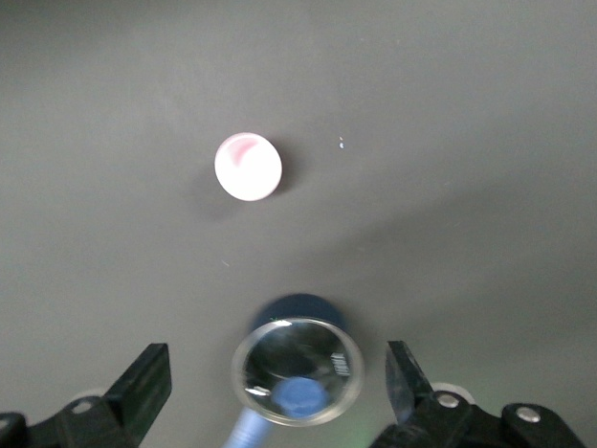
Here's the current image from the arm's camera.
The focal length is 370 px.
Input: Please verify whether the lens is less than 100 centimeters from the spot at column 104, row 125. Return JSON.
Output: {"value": true}
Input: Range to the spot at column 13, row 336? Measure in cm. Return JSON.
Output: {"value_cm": 57.0}
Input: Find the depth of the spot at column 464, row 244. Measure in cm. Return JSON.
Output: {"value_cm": 55.8}
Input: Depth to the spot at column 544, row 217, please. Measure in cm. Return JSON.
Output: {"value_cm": 55.2}
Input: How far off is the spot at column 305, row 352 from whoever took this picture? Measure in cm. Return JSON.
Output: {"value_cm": 52.7}
